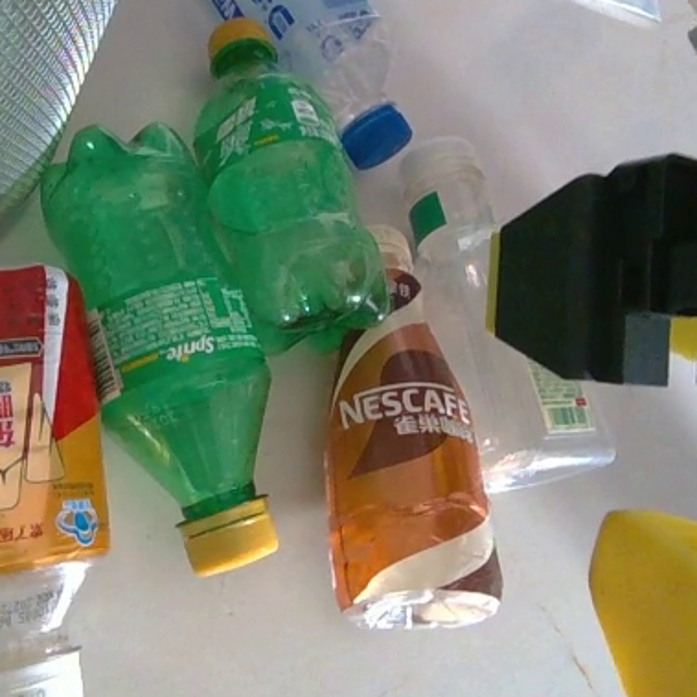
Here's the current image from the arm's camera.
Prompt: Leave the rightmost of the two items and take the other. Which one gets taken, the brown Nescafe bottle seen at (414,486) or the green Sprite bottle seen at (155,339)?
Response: The green Sprite bottle

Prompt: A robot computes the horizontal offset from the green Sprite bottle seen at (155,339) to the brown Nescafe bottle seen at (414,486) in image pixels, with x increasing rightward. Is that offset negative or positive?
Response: Positive

